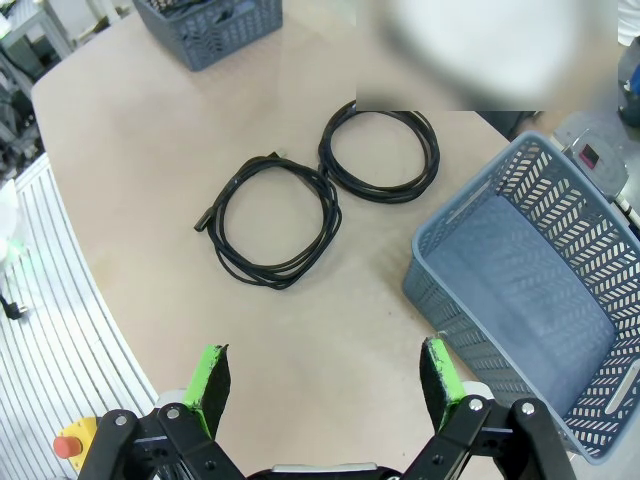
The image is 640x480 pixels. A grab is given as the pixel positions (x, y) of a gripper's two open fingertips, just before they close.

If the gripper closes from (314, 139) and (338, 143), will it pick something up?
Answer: Yes

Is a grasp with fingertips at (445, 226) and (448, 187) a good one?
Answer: No

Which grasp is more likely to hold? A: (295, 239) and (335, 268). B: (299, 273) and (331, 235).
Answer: A

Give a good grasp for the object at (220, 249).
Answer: [[307, 238], [335, 255]]

